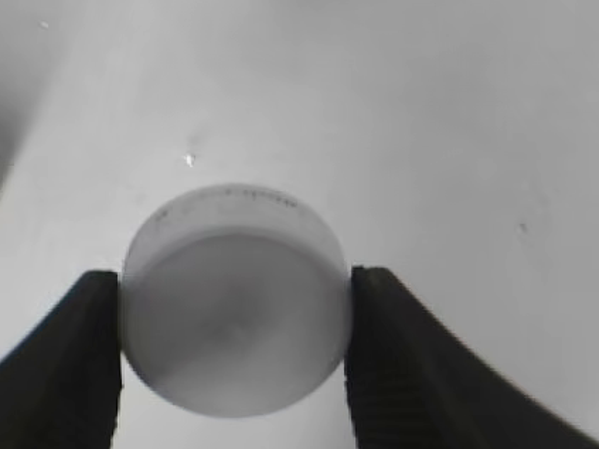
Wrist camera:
(1) From this vantage point, how far off is the point at (531, 54), in cm? Number only.
Solution: 31.5
(2) Camera-to-round white cap at pixel (234, 302) range, in cm? Number only.
Solution: 10.9
(3) Quick one: depth of the point at (164, 136), in cm? Number only.
Solution: 31.2
(4) How far is the point at (61, 194) from me, looking through this camera, in cm? Number only.
Solution: 31.4
(5) What's the depth to the point at (507, 157), in cm? Number only.
Solution: 32.6
(6) Camera-to-point at (255, 40) range, in cm? Number only.
Solution: 30.5
(7) How far from the camera would you say the point at (112, 248) is, in cm? Number only.
Solution: 32.2
(8) dist the point at (531, 54) to the round white cap at pixel (234, 302), in cm? Number only.
Solution: 25.1
